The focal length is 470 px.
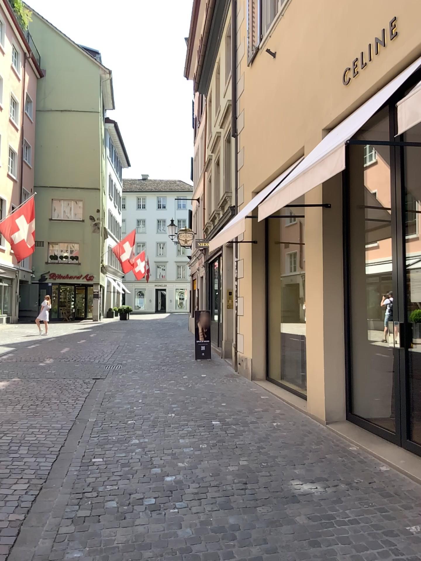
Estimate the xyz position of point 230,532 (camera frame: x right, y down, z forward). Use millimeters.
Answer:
(120, 1614, 2977)

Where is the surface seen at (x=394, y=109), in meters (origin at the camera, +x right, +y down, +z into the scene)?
(1.08, -1.00, 2.76)

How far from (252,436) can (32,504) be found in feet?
7.46

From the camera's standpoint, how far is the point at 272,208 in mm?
4637

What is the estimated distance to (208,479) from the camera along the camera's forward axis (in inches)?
150

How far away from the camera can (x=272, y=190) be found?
185 inches

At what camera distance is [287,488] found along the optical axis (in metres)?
3.61

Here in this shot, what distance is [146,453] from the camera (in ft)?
14.6

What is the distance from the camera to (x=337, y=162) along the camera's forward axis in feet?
12.1

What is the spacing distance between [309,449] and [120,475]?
1.79 m

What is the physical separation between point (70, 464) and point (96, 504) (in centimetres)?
87

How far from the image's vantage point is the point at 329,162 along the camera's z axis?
3.68m

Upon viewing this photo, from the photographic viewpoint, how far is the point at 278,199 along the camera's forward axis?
4512 millimetres

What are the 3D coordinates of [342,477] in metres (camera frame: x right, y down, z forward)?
(1.06, 1.62, 3.81)

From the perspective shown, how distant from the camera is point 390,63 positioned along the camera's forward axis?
418cm
